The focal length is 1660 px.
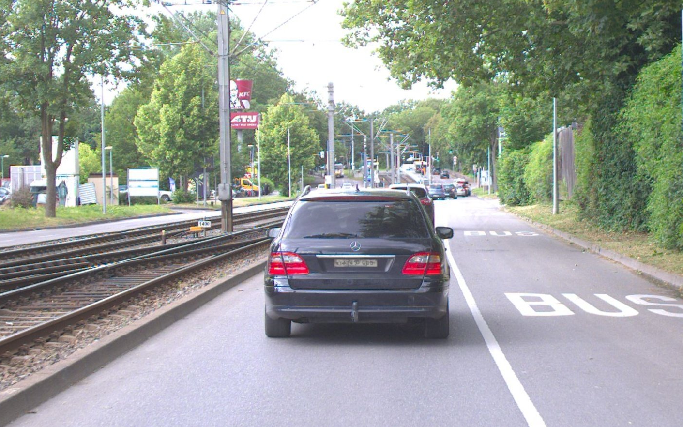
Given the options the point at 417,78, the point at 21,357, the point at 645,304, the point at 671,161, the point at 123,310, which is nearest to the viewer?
the point at 21,357

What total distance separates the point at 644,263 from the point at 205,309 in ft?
45.0

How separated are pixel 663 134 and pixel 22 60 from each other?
46.5 meters

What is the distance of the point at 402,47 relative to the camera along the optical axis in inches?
1694

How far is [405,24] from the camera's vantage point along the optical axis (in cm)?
4284

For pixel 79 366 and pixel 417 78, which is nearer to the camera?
pixel 79 366

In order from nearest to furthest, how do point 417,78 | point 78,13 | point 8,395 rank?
point 8,395
point 417,78
point 78,13

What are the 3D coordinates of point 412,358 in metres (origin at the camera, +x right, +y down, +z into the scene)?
(0.62, 1.26, 14.50)

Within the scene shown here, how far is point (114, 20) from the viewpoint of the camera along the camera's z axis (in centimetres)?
7690

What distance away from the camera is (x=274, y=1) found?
5209cm

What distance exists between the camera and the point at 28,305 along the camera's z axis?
20284 millimetres

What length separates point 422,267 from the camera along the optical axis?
14730 mm

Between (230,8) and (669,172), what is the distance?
21697 millimetres

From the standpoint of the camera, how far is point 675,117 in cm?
3245

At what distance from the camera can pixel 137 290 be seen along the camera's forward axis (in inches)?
922

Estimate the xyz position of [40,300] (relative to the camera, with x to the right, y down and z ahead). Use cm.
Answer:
(-379, 109, 2101)

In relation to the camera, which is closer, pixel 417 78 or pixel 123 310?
pixel 123 310

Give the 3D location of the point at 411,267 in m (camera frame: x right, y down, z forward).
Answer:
(0.62, 0.47, 14.62)

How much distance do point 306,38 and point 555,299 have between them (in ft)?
102

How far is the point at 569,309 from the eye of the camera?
20.1 meters

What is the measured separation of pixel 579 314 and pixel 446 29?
1902cm

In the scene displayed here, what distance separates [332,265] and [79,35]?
197 feet

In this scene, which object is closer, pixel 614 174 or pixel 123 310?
pixel 123 310
